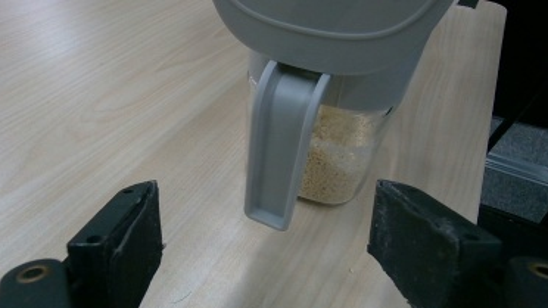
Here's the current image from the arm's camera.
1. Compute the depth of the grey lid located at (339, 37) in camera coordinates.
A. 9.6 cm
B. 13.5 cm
A.
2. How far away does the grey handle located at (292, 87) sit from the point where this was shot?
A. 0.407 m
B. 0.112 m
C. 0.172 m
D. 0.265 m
B.
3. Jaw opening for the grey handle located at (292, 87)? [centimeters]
2.1 cm
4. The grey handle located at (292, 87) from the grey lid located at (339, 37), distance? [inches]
0.9 in
